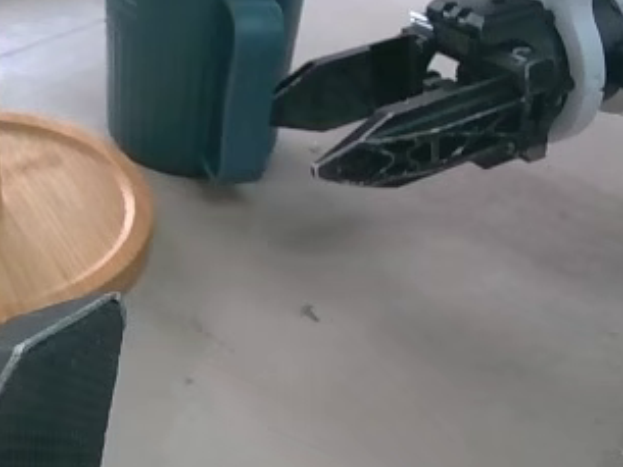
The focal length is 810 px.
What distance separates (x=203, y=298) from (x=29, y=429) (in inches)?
7.84

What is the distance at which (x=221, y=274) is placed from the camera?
11.14 inches

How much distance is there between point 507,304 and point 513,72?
3.28 inches

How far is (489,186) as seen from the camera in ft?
1.192

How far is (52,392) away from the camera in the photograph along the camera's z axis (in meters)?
0.078

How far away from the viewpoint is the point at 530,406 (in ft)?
0.827

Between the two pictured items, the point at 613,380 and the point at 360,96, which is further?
the point at 360,96

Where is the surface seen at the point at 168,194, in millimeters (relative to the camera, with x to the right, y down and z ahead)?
(-56, -15, 319)

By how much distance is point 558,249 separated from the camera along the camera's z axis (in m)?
0.331

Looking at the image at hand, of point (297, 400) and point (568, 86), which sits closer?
point (297, 400)

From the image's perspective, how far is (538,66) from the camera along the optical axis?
0.888 ft

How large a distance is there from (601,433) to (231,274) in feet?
0.437

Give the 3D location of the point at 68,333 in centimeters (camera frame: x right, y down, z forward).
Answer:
(-2.5, 1.0, 8.3)

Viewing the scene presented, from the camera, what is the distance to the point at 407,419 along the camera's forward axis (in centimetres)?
24.0

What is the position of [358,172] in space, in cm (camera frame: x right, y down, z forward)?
(1.6, -2.0, 27.1)

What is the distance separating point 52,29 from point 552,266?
27.3 cm

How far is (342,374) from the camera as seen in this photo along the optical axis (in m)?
0.251

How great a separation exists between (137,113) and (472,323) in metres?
0.153

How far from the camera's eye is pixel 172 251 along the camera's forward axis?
29.0 centimetres

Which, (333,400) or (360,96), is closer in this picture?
(333,400)

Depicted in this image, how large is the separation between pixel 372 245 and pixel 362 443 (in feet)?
0.325
